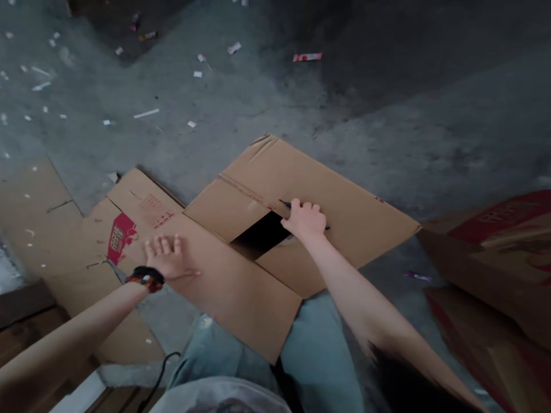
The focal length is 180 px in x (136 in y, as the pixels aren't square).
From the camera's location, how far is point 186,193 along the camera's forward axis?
3.227ft

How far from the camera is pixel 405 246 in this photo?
1018 millimetres

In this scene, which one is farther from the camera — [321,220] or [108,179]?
[108,179]

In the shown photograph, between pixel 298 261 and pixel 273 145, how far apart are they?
0.40 meters

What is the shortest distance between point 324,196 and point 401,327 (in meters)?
0.31

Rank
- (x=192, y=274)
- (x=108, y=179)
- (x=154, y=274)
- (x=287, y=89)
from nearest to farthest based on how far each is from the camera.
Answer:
(x=154, y=274)
(x=192, y=274)
(x=287, y=89)
(x=108, y=179)

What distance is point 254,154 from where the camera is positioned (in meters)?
0.45

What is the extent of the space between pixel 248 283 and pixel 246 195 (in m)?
0.31

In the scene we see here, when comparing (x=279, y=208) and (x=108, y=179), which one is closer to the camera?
(x=279, y=208)

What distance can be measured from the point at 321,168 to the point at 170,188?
904mm

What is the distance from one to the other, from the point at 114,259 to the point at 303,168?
62.40 inches

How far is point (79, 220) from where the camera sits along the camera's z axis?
110.2 centimetres

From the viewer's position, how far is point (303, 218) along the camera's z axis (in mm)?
416

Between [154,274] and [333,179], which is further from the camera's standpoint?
[333,179]

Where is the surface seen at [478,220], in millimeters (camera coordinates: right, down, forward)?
(733, 67, 819)

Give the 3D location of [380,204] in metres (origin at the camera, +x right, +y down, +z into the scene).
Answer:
(0.227, -0.006, 0.450)

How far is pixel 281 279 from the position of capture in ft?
1.67

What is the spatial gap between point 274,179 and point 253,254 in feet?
1.00

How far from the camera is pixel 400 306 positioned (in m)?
1.19

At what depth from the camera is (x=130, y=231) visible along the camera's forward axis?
3.507 ft

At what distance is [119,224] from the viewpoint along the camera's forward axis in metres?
1.06

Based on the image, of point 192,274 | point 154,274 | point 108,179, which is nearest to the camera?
point 154,274

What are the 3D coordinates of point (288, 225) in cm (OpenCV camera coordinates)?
(2.9, 5.9, 44.1)
